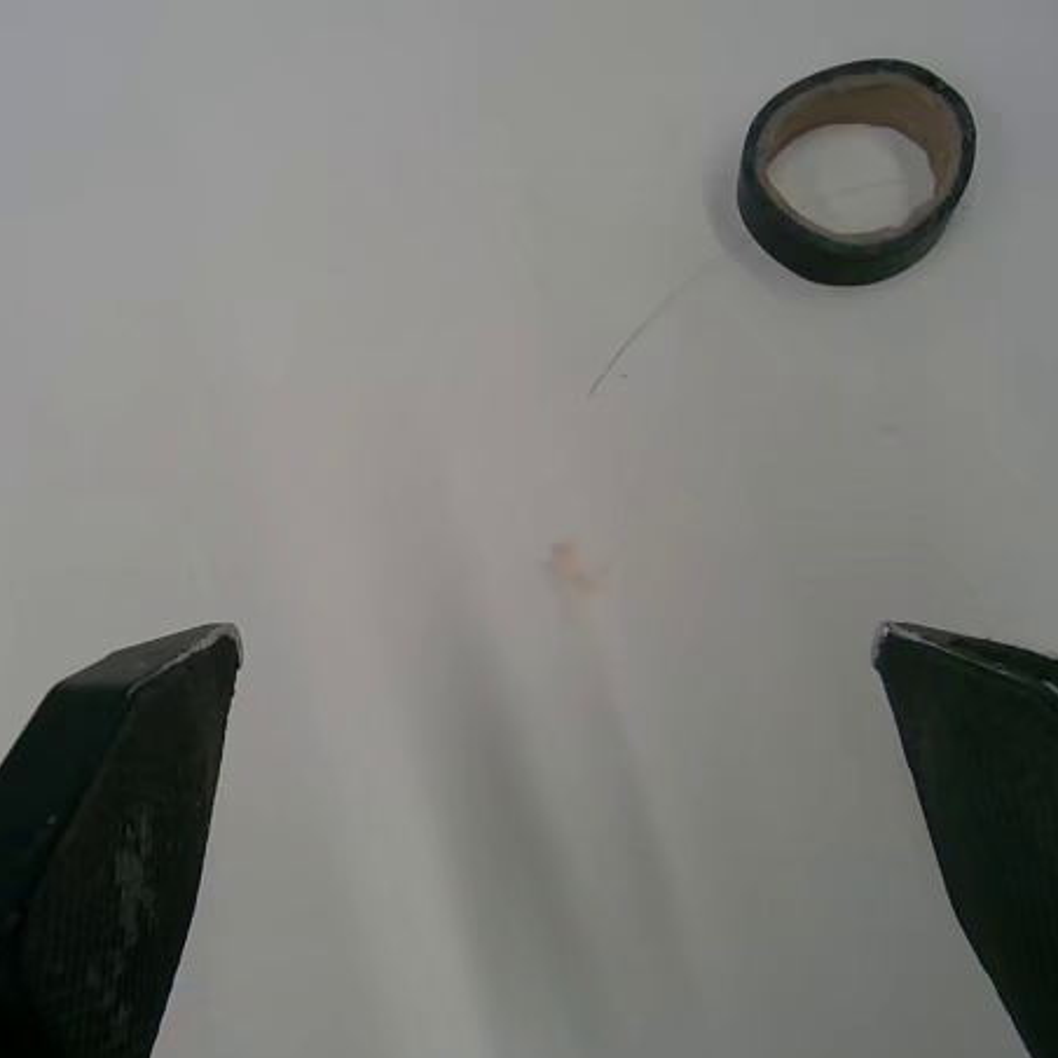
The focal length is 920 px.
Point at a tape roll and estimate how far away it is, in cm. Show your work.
Pixel: (855, 169)
Edge pixels: (801, 272), (906, 62)
Size in pixels = sqrt((906 - 801)**2 + (272 - 62)**2) = 235 px
Physical size ~ 4.4 cm
Depth = focal length * physical size / size in pixels = 920 * 4.4 / 235 = 17.2 cm
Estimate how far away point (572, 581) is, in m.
0.177
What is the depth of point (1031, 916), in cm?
7.4
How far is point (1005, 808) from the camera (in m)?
0.078
